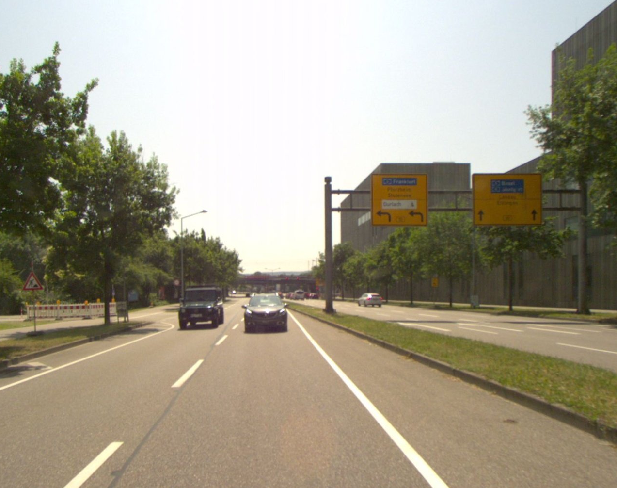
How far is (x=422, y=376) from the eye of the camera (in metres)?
8.35

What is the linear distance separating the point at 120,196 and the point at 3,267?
2885 centimetres

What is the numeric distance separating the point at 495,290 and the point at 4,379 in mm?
48352

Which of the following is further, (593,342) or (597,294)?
(597,294)

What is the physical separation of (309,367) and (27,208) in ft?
28.5

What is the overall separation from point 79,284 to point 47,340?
119 feet

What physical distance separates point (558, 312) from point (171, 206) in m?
27.5

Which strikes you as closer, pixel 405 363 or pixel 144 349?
pixel 405 363

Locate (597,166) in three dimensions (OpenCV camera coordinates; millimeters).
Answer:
(13570, -3538, 23502)

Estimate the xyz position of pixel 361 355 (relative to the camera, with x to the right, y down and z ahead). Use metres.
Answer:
(1.24, 2.80, 10.95)

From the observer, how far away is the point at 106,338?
15.9m

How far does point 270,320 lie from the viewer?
16549 mm

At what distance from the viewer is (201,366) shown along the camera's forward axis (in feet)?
31.8

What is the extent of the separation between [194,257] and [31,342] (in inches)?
1388

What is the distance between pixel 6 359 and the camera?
32.5ft

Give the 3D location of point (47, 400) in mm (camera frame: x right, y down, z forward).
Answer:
(-4315, 2552, 6553)

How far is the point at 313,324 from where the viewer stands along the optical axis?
21199 millimetres

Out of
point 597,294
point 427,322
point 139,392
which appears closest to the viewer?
point 139,392

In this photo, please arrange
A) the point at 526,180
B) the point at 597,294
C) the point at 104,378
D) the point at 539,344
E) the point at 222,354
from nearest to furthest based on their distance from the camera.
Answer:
the point at 104,378 → the point at 222,354 → the point at 539,344 → the point at 526,180 → the point at 597,294

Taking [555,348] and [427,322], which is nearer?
[555,348]

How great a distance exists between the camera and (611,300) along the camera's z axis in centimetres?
3407

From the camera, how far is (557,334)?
16.9 metres

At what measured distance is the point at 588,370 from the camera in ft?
28.9
